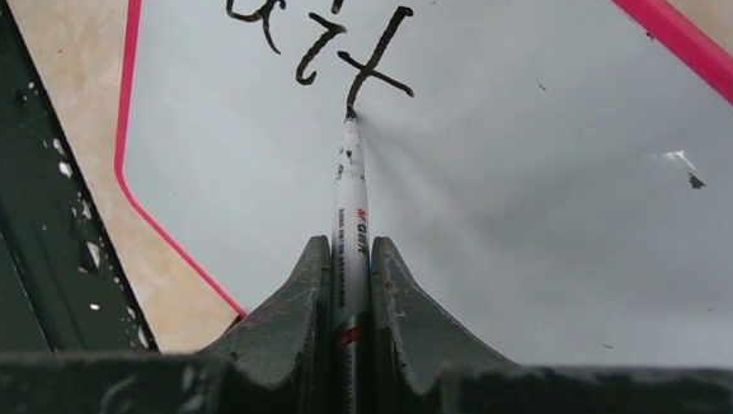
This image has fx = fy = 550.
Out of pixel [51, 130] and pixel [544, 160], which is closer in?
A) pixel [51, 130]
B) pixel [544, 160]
B
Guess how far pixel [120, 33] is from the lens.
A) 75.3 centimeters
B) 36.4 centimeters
B
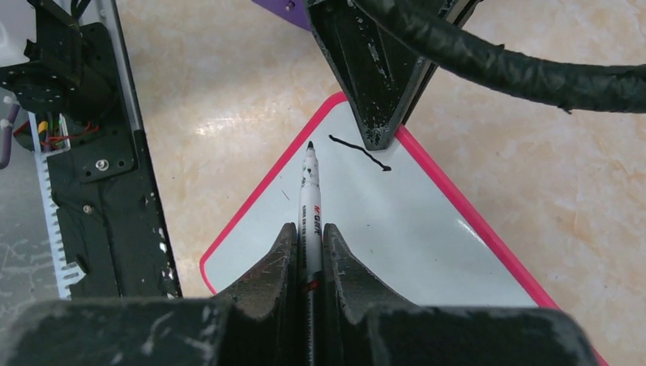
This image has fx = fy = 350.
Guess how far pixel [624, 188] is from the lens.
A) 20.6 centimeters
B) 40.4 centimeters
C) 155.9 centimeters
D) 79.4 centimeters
B
